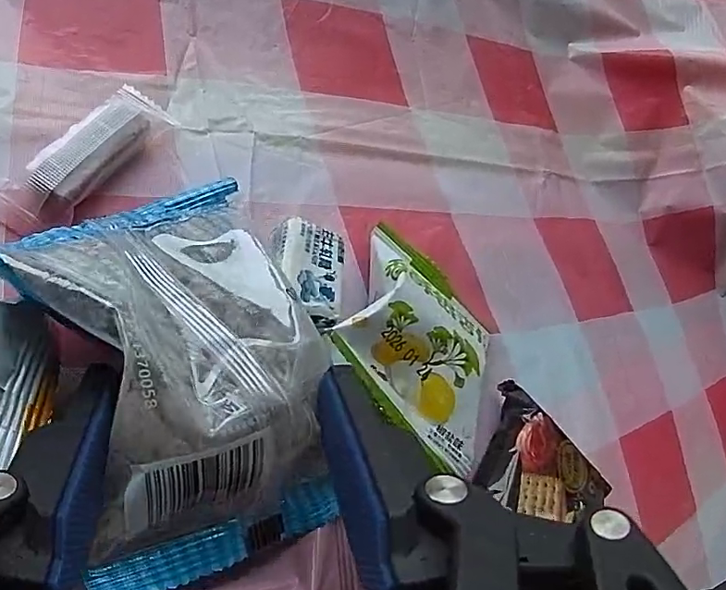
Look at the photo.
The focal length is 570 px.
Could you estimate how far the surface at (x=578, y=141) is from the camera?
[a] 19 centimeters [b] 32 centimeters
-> [b] 32 centimeters
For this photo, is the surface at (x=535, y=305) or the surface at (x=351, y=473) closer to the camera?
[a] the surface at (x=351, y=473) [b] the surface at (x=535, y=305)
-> [a] the surface at (x=351, y=473)
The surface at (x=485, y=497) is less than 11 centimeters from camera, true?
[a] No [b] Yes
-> [b] Yes
